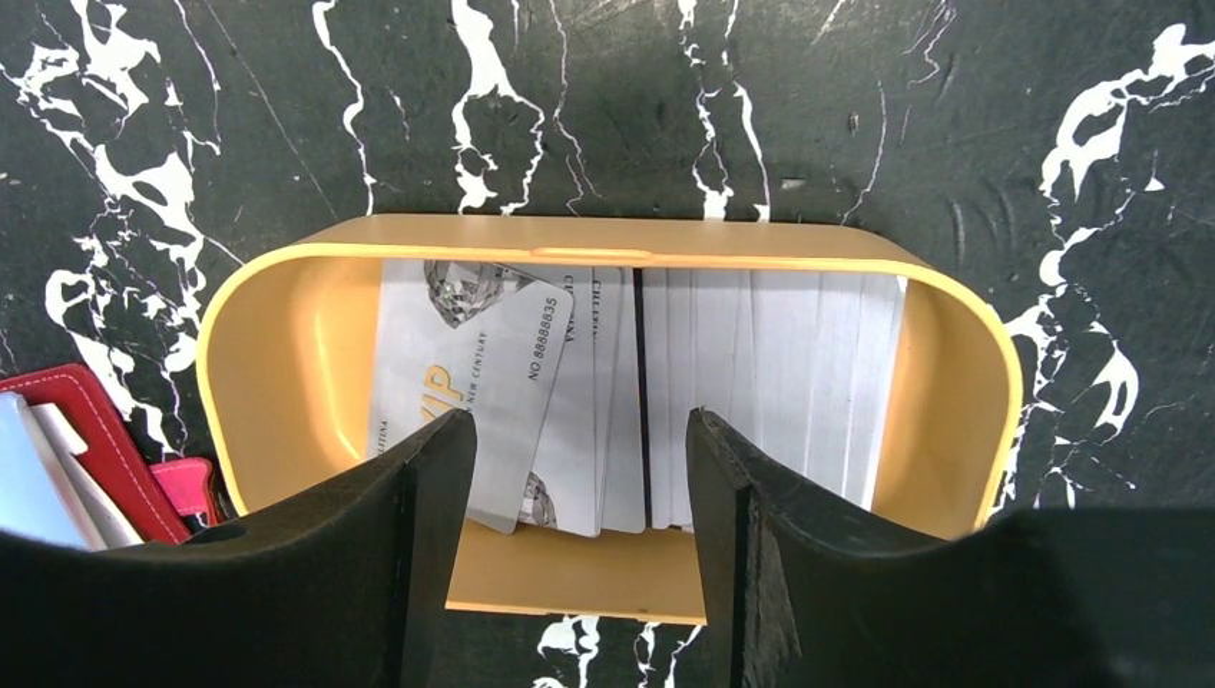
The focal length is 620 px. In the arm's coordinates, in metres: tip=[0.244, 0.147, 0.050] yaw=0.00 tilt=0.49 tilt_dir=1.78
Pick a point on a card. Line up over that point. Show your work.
Card: pixel (474, 318)
Going straight down, the gripper lands at: (585, 390)
Gap right in the image ≈ -0.029 m
Gap up in the image ≈ 0.018 m
Image right, in the arm's axes = (cos(yaw), sin(yaw)) = (cos(0.00), sin(0.00)) = (1.000, 0.000)
Image up, in the arm's axes = (-sin(yaw), cos(yaw)) = (0.000, 1.000)
Move = gap right * image right + gap up * image up = -0.029 * (1.000, 0.000) + 0.018 * (0.000, 1.000) = (-0.029, 0.018) m
New position = tip + move = (0.244, 0.147) + (-0.029, 0.018) = (0.215, 0.165) m
Distance to move = sqrt((-0.029)^2 + 0.018^2) = 0.034 m
Already lined up (within 0.02 m)? 0.034 >= 0.02, so no
